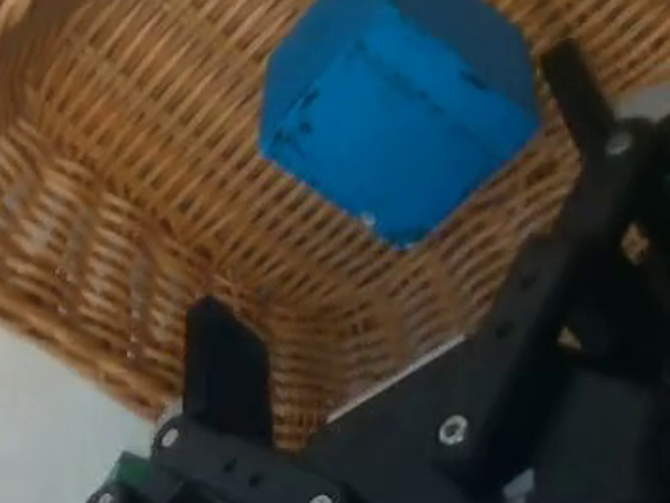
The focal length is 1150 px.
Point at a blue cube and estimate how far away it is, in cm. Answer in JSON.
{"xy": [403, 80], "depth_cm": 26.7}
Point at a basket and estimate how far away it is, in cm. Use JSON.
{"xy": [55, 156], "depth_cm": 35.0}
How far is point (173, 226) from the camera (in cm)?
36.7
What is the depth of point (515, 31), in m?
0.302
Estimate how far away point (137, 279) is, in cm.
35.7
